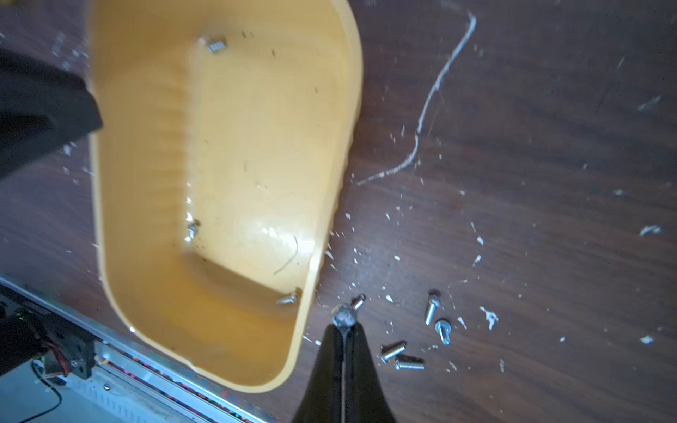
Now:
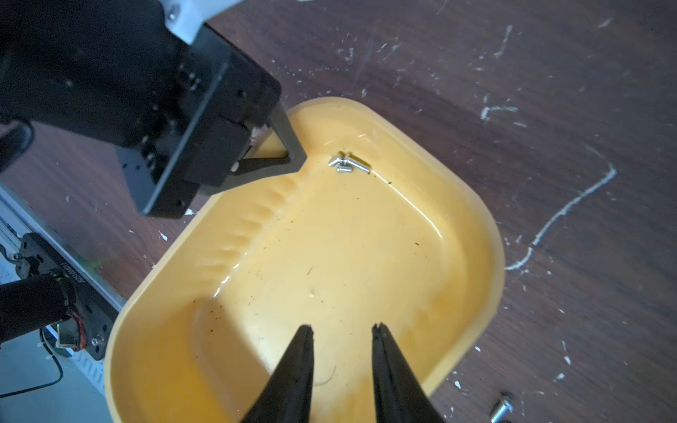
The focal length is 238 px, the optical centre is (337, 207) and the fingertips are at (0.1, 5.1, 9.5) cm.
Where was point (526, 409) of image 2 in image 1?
[456, 301]
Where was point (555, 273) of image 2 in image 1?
[446, 155]
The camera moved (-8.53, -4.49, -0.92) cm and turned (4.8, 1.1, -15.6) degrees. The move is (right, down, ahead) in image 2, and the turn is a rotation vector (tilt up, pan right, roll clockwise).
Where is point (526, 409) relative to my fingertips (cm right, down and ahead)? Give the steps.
Same point in image 1: (456, 301)
Lens distortion: small
Corrected for the turn = (456, 301) rotated by (-4.8, -1.1, 15.6) degrees = (422, 353)
Disparity in x = 422 - 526 = -104 px
Pixels from centre = 422 - 337 = 85 px
Depth = (focal length * move right - pixels from centre * move ahead) / disparity = (238 * (-8.53) - 85 * (-0.92)) / (-104) = (-2030.14 - (-78.2)) / (-104) = -1951.94 / (-104) = 18.8 cm
Right of the camera ~ 15.0 cm
Down from the camera ~ 15.0 cm
Offset = (right, down, depth) - fingertips = (15.0, 15.0, 18.8) - (0.1, 5.1, 9.5) = (14.9, 9.9, 9.3) cm
Between the fingers? no
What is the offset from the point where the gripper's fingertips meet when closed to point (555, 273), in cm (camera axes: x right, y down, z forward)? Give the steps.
Same point in image 1: (446, 155)
Lens distortion: small
Corrected for the turn = (446, 155) rotated by (-4.8, -1.1, 15.6) degrees = (447, 206)
Disparity in x = 447 - 555 = -108 px
Pixels from centre = 447 - 337 = 110 px
Depth = (focal length * move right - pixels from centre * move ahead) / disparity = (238 * (-8.53) - 110 * (-0.92)) / (-108) = (-2030.14 - (-101.2)) / (-108) = -1928.94 / (-108) = 17.9 cm
Right of the camera ~ 16.4 cm
Down from the camera ~ 4.6 cm
Offset = (right, down, depth) - fingertips = (16.4, 4.6, 17.9) - (0.1, 5.1, 9.5) = (16.3, -0.5, 8.4) cm
Between the fingers? no
